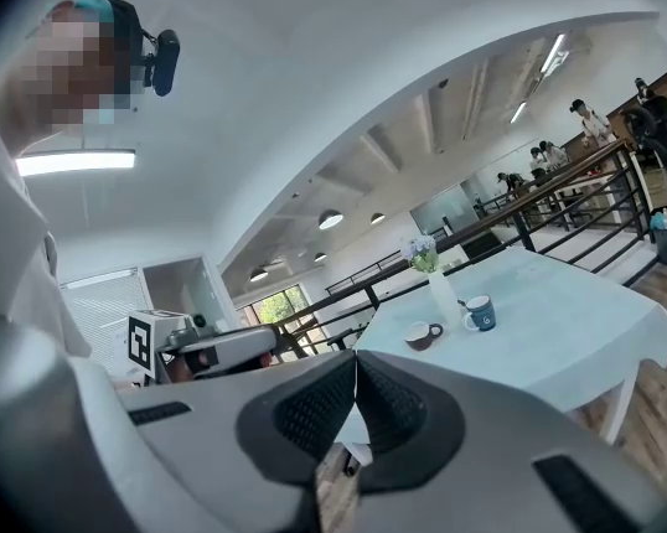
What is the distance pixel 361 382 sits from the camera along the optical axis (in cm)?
9.6

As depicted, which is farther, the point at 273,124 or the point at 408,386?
the point at 273,124

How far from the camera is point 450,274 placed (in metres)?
1.14

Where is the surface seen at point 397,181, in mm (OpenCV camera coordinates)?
(2130, -2878, 5691)

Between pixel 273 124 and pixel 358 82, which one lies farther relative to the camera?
pixel 273 124

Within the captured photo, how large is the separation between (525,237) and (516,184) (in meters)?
5.14

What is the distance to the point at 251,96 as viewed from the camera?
1.60 meters

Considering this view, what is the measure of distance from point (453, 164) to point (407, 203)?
2054 millimetres

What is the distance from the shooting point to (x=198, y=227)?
271.4cm

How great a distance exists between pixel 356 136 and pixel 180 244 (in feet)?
9.18

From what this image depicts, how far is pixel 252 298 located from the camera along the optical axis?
570.4 cm

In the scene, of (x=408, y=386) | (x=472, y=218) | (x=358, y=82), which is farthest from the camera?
(x=472, y=218)

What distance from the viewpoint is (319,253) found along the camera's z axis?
6572 millimetres

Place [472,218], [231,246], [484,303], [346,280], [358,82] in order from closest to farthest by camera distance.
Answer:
[484,303] < [358,82] < [231,246] < [472,218] < [346,280]

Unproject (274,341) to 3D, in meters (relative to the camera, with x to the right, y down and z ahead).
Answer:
(-0.064, 0.081, 0.194)

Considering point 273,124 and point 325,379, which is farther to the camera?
point 273,124

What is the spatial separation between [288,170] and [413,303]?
1.67 meters

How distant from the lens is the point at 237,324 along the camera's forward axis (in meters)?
2.54

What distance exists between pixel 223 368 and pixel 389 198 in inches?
256.02

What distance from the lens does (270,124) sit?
179.0cm

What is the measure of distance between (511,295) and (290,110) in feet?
7.85

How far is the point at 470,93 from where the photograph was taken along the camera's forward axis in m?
2.57

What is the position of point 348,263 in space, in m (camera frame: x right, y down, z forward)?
(0.570, -0.110, 6.885)
